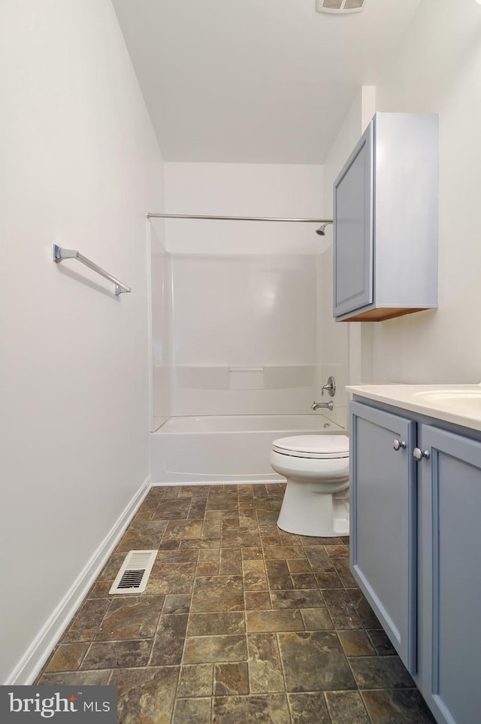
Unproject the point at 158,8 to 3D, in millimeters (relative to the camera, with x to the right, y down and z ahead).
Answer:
(-386, -1670, 1725)

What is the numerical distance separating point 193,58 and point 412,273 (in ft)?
5.62

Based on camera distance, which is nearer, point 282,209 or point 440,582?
point 440,582

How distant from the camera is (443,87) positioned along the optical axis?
1486 mm

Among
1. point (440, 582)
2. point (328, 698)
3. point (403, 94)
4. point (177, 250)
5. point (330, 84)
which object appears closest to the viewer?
point (440, 582)

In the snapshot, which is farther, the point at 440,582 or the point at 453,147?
the point at 453,147

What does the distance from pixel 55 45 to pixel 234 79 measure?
1350 millimetres

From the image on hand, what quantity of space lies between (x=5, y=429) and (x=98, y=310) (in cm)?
77

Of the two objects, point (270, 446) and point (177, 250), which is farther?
point (177, 250)

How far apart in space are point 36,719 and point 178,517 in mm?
1191

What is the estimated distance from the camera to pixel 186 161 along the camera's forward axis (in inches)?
125

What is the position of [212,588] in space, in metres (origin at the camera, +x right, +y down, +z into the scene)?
(-0.11, 0.85, 1.38)

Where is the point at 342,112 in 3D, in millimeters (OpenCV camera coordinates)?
(701, -1716, 2510)

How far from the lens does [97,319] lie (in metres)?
1.53

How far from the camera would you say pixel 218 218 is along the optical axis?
263 cm

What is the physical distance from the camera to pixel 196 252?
3316mm

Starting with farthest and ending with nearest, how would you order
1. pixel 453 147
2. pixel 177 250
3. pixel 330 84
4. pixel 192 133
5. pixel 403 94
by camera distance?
pixel 177 250 > pixel 192 133 > pixel 330 84 > pixel 403 94 > pixel 453 147

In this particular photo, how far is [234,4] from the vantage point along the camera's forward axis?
1708 millimetres

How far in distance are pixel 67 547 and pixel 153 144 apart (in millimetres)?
2689

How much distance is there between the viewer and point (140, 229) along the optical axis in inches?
92.1

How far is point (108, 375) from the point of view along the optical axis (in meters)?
1.67

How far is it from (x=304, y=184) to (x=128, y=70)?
5.77 feet

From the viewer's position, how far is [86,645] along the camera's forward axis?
3.65 feet
